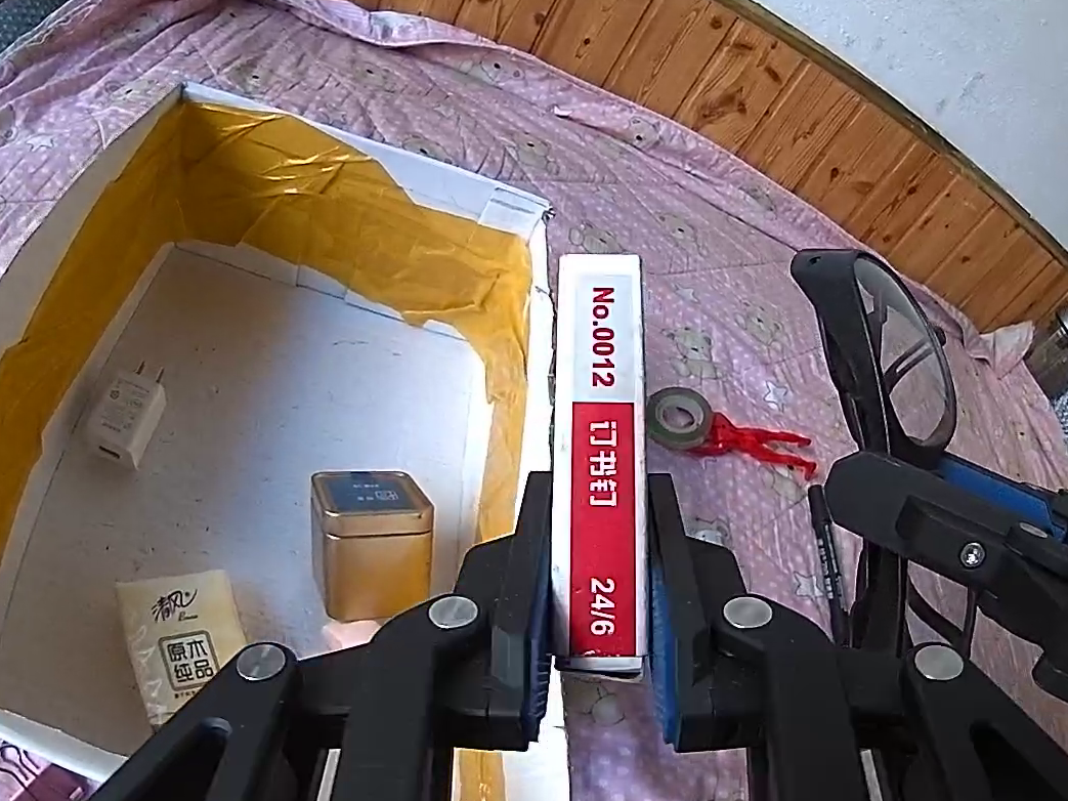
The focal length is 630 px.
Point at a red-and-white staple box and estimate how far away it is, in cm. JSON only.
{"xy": [600, 455], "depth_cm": 9.7}
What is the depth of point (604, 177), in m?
0.646
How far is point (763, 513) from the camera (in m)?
0.437
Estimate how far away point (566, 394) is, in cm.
10.1
